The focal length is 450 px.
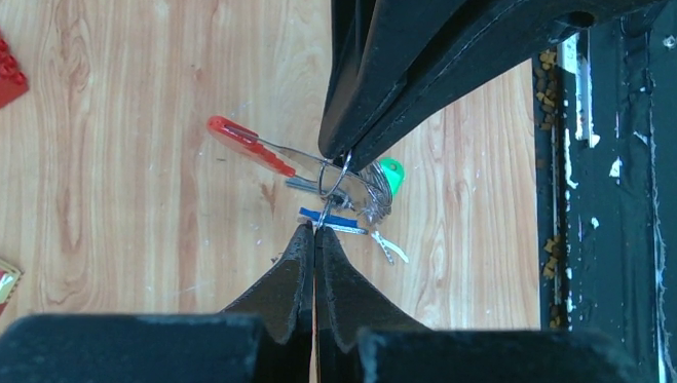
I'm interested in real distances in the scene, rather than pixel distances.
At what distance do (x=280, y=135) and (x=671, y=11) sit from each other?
0.313 m

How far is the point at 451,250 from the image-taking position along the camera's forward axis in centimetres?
33.9

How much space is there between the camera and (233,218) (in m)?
0.340

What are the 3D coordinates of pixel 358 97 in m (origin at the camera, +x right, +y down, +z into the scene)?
(0.005, -0.024, 0.114)

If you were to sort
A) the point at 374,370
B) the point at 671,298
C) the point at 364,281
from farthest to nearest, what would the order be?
the point at 671,298
the point at 364,281
the point at 374,370

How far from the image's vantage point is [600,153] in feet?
1.127

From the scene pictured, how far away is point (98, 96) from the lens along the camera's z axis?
1.133 feet

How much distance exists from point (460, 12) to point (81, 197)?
13.40 inches

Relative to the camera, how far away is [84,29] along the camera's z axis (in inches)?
13.72

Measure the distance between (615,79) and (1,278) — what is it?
488mm

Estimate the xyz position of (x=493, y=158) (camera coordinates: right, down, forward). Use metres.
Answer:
(0.118, -0.025, 0.343)

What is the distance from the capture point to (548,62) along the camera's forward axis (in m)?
0.360

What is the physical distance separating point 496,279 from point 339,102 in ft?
0.835

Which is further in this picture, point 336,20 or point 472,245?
point 472,245

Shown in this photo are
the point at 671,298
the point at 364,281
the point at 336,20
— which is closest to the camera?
the point at 364,281

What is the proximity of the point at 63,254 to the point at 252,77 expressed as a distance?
0.203 metres

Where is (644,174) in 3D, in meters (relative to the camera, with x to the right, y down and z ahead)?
(0.230, -0.013, 0.341)

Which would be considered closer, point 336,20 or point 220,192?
point 336,20

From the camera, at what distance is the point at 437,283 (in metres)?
0.338

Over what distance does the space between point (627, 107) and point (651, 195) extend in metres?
0.069

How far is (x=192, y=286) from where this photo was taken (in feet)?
1.105

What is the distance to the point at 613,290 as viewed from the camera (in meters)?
0.337
